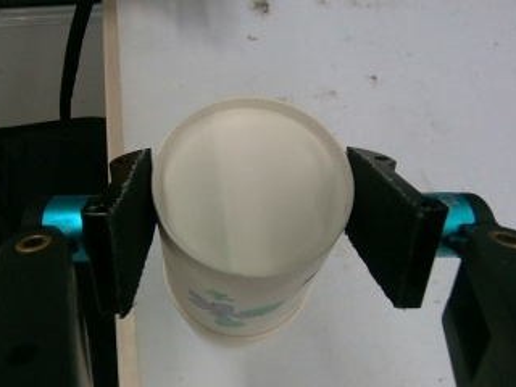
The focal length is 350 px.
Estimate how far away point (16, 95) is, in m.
1.186
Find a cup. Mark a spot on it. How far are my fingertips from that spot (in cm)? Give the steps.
Where the fingertips would meet: pixel (248, 213), depth ≈ 11.2 cm
Cup: pixel (252, 181), depth ≈ 10.0 cm
Ahead = object depth - fingertip depth = 10.0 - 11.2 = -1.2 cm
Right of the fingertips ≈ 0.0 cm
Down from the fingertips ≈ -1.0 cm
Distance = √(ahead² + right² + down²) = √((-1.2)² + 0.0² + (-1.0)²) = 1.6 cm
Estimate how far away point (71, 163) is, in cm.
43.3
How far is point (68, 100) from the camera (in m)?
0.572
